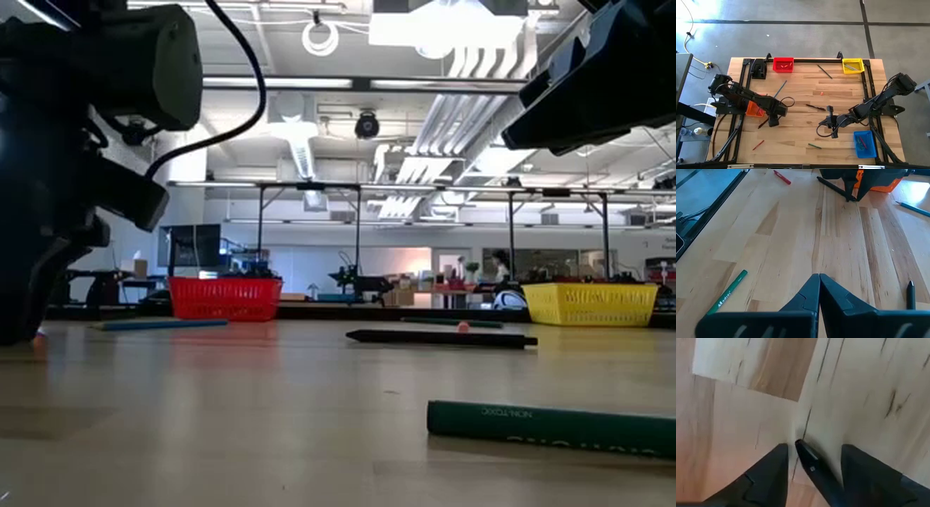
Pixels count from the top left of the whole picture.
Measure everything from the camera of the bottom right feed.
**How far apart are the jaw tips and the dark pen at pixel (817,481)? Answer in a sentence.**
The distance separating the dark pen at pixel (817,481) from the fingertips is 0.5 inches.

